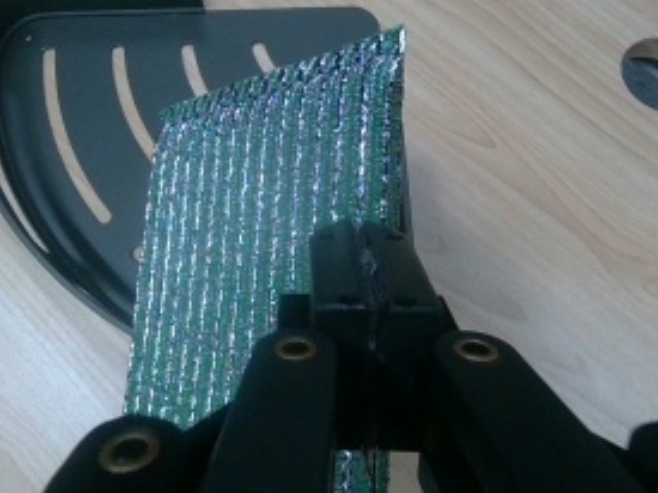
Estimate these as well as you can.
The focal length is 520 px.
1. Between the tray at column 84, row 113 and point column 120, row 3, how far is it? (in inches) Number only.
3
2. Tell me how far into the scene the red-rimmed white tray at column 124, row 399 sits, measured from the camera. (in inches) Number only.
not in frame
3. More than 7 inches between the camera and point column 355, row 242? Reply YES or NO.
NO
